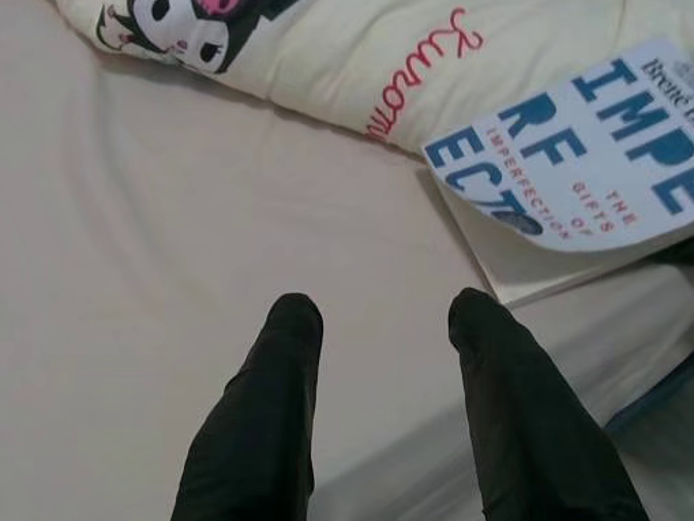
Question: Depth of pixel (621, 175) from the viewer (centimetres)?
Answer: 38.0 centimetres

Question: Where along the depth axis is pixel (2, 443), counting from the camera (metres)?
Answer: 0.325 metres

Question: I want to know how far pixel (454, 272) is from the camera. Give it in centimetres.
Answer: 40.2 centimetres

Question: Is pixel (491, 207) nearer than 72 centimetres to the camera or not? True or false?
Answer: True

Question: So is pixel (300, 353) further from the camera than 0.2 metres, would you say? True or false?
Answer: False

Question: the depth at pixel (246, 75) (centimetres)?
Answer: 49.8 centimetres

